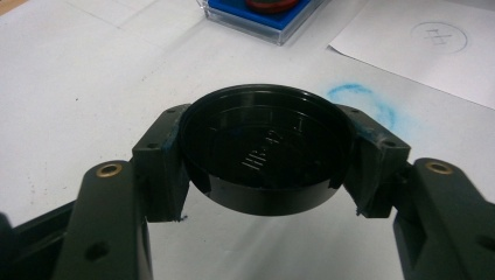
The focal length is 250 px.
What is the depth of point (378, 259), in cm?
12.3
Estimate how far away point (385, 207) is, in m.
0.08
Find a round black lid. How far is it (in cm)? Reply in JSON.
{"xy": [267, 134], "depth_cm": 10.7}
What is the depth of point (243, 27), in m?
0.23
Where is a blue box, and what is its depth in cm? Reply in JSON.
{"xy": [265, 18], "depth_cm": 20.9}
